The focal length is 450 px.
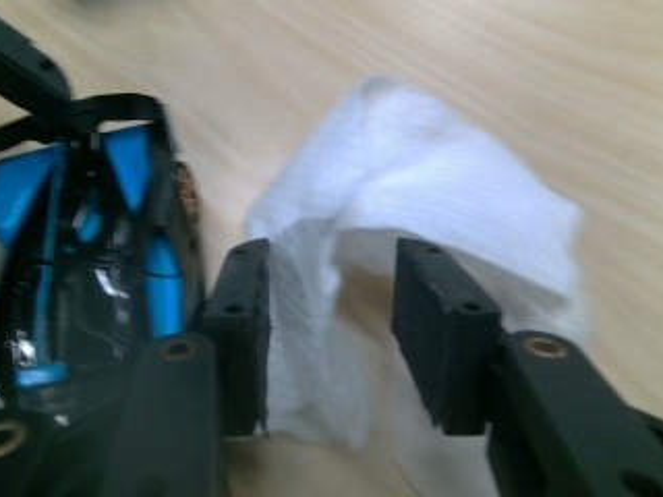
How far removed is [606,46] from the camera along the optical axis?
0.593 feet

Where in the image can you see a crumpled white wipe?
[436, 187]

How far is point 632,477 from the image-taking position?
0.049m

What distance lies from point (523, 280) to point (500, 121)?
0.089 m

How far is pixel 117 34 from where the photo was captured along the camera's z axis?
20.3cm

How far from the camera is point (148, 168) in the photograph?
13.2 centimetres

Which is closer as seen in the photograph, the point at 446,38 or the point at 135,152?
the point at 135,152

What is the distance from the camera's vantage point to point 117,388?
8.8cm

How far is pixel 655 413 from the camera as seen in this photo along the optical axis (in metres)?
0.123

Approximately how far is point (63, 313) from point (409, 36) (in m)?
0.166

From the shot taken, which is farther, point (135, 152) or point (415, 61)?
point (415, 61)

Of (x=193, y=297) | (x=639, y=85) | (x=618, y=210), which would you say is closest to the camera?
(x=193, y=297)

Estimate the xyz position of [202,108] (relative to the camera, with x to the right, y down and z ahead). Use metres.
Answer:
(-0.053, -0.057, 0.179)

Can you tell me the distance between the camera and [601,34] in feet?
0.603

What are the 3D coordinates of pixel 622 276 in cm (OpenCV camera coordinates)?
(8.5, 0.8, 14.0)

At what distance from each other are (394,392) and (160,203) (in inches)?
3.33

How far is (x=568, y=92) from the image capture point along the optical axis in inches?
6.77

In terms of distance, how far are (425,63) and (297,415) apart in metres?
0.144

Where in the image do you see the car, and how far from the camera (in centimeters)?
(73,280), 11.1 centimeters
